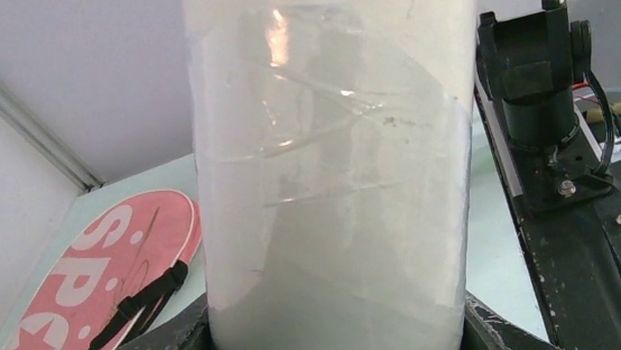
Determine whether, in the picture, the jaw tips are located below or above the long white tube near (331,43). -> Below
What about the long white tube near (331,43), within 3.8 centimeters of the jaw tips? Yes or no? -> No
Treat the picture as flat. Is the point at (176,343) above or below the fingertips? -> Below
